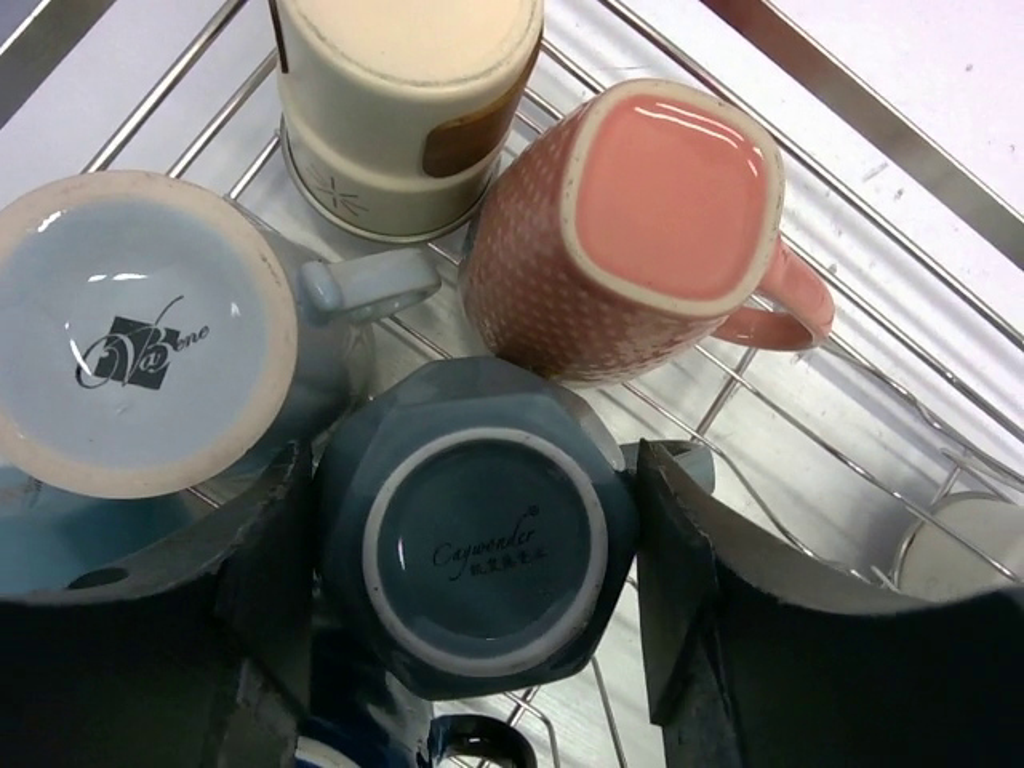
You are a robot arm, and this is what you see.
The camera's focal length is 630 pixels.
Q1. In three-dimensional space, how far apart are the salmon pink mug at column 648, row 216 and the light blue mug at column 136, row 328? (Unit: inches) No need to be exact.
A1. 4 inches

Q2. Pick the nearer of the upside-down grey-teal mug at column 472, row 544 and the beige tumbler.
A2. The upside-down grey-teal mug

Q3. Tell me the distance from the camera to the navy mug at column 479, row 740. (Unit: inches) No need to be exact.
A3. 9 inches

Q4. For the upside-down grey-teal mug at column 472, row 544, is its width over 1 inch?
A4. Yep

